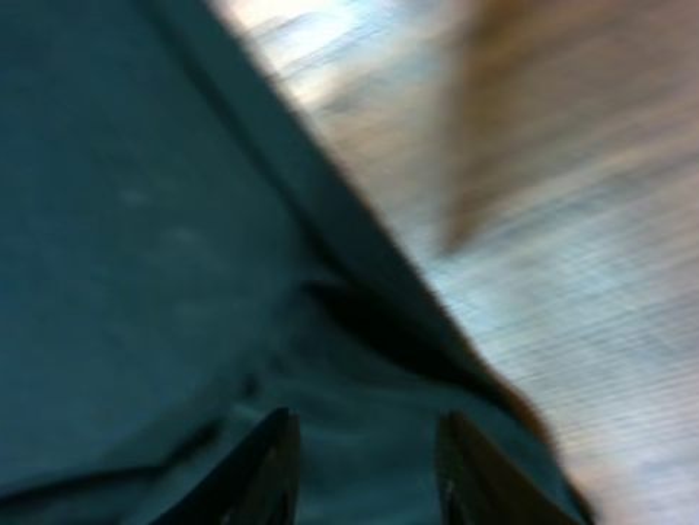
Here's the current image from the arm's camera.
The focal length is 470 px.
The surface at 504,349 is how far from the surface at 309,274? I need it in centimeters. roughly 5.6 centimeters
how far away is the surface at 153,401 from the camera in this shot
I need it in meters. It's 0.164 meters away.
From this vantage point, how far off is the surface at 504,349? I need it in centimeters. It's 12.6 centimeters away.
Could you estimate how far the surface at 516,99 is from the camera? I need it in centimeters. I'd say 9.3 centimeters.
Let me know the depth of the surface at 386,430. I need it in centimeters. About 14.8 centimeters.
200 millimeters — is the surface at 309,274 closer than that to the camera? Yes.
